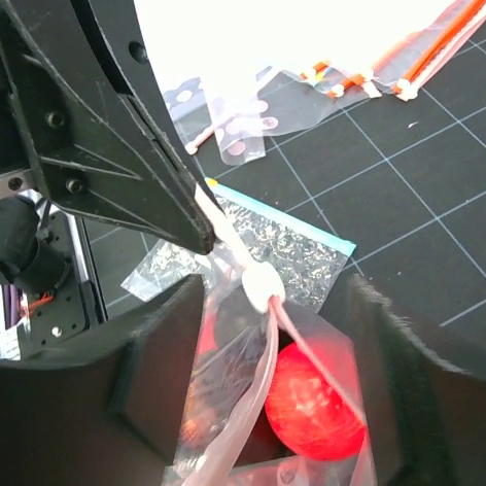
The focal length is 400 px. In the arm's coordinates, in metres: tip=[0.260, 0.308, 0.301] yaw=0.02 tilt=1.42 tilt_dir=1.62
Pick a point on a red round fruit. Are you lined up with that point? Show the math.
Red round fruit: at (311, 419)
Spot straight below the gripper: (278, 296)
Error right in the picture: about -0.004 m
Error up in the picture: about -0.028 m
Picture right, in the arm's axes = (cos(yaw), sin(yaw)) = (cos(0.02), sin(0.02)) = (1.000, 0.020)
Picture up, in the arm's axes = (-sin(yaw), cos(yaw)) = (-0.020, 1.000)
Move = error right * picture right + error up * picture up = -0.004 * (1.000, 0.020) + (-0.028) * (-0.020, 1.000) = (-0.003, -0.028) m
Target = tip + move = (0.260, 0.308) + (-0.003, -0.028) = (0.257, 0.280) m
Length of the move = sqrt((-0.003)^2 + (-0.028)^2) = 0.028 m
Lined up (within 0.02 m)? 0.028 >= 0.02, so no
